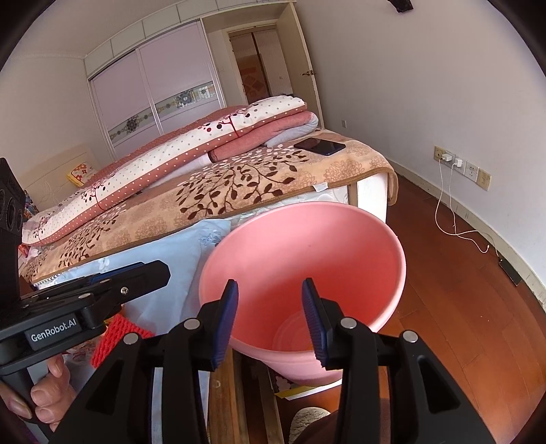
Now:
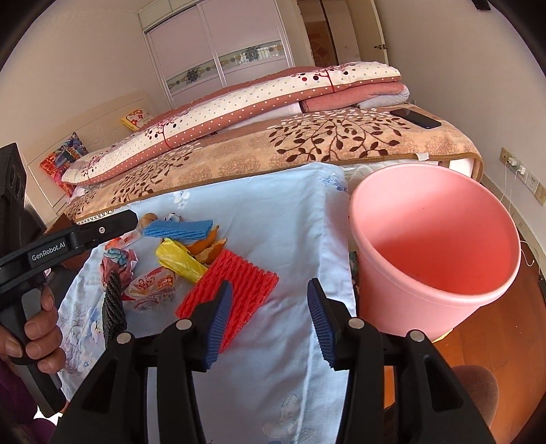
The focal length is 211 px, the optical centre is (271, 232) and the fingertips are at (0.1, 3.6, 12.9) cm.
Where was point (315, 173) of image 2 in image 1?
[197, 233]
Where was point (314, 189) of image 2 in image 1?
[192, 250]
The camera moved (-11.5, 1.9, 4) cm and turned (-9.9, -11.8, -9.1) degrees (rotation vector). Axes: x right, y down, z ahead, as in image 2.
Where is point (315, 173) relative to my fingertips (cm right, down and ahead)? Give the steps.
Match in image 1: (197, 233)
Lens distortion: too large to triangulate
Depth ~ 31.3 cm
Right of the camera ~ 6.9 cm
Down from the camera ~ -9.1 cm
From the fingertips = (right, down, depth) - fingertips = (6.9, -9.1, 31.3) - (0.1, 3.6, 12.9) = (6.8, -12.7, 18.4) cm
Between the fingers? no
